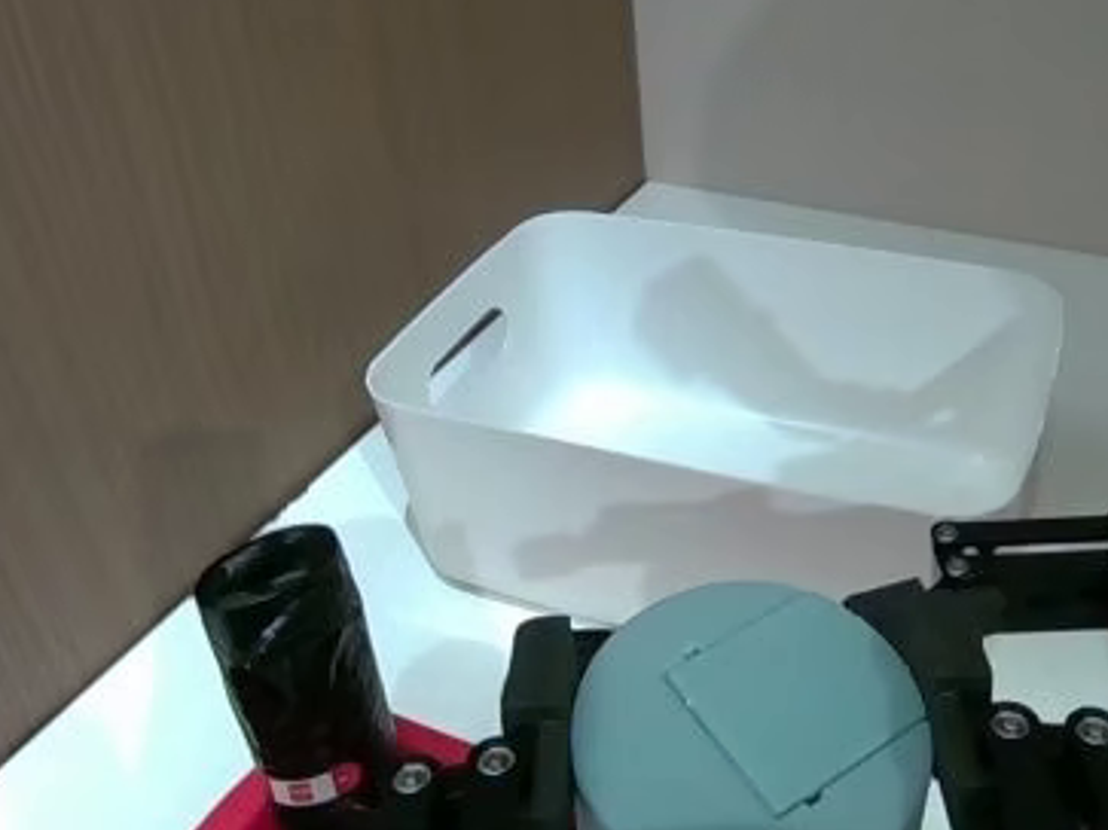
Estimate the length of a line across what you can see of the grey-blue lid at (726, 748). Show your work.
Real size ≈ 4.9 cm
Edge pixels: (575, 762), (928, 730)
Size in pixels = √((928 − 575)² + (762 − 730)²) = 354 px
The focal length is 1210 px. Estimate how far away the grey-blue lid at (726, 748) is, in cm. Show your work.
Distance = focal length × real size ÷ size in pixels = 1210 × 4.9 ÷ 354 = 16.7 cm
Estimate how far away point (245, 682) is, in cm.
35.6
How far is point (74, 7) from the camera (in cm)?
48.2
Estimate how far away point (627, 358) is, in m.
0.71
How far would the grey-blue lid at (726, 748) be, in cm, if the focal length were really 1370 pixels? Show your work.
Distance = focal length × real size ÷ size in pixels = 1370 × 4.9 ÷ 354 = 19.0 cm
